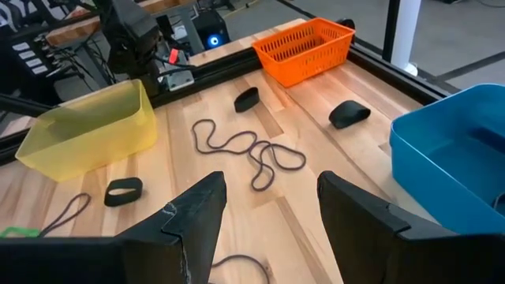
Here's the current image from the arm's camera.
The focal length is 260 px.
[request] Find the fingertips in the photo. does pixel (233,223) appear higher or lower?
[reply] lower
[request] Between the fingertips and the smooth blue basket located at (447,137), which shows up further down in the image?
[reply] the fingertips
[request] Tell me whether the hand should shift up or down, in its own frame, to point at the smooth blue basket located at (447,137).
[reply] down
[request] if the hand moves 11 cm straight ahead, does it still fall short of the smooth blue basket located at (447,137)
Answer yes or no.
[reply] yes
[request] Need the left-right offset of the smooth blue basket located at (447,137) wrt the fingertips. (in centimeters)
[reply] right 21.1 cm
